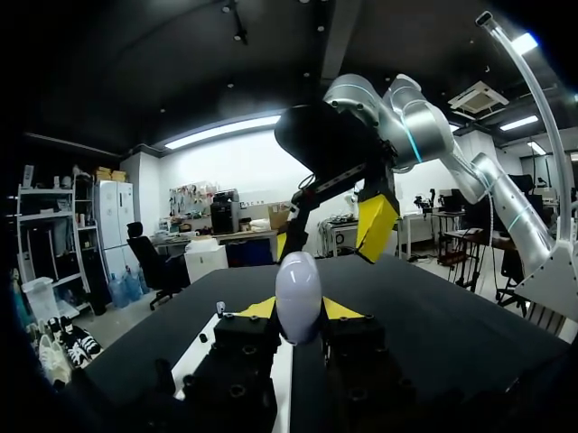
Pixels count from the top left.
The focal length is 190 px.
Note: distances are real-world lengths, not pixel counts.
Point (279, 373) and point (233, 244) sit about 9 feet from each other.
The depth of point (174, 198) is 10 feet.
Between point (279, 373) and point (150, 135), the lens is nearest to point (279, 373).
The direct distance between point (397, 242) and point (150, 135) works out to 16 feet.
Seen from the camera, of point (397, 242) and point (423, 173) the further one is point (423, 173).
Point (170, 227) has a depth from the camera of 10 feet.
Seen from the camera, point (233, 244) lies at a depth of 9 feet.
